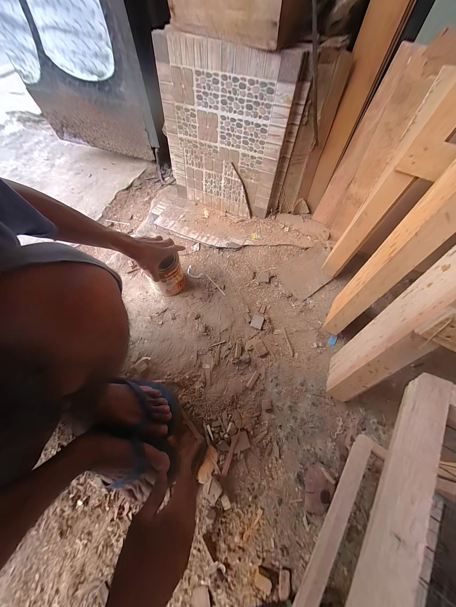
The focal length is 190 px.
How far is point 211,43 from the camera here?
0.487 meters

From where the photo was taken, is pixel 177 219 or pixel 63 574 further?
pixel 177 219

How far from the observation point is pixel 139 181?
3.125 feet

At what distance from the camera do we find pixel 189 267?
69.4 centimetres

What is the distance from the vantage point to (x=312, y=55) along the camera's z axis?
1.417ft

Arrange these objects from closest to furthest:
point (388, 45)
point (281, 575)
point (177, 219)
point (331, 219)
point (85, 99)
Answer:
point (281, 575) → point (388, 45) → point (331, 219) → point (177, 219) → point (85, 99)

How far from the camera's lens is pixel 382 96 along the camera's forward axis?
0.475 m

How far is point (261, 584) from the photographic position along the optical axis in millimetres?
348

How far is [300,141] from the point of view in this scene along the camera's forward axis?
0.567 m

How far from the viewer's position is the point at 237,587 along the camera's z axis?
34.9 centimetres

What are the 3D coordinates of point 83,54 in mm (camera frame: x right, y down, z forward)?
(-532, -921, 718)

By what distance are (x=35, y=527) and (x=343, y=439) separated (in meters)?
0.670

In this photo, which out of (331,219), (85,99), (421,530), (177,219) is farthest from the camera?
(85,99)

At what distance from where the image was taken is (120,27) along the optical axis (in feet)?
2.059

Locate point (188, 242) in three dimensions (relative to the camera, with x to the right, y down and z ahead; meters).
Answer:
(-0.147, -0.227, 0.720)

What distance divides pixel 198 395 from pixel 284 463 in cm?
24.7

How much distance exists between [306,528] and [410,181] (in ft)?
2.355

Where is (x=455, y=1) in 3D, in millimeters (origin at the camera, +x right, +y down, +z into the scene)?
(425, -565, 363)

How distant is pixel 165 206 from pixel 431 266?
0.822 m

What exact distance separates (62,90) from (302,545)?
1.734 m

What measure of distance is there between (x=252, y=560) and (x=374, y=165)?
958mm

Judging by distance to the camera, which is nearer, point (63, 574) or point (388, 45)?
point (63, 574)

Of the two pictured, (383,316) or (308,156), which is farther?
(308,156)
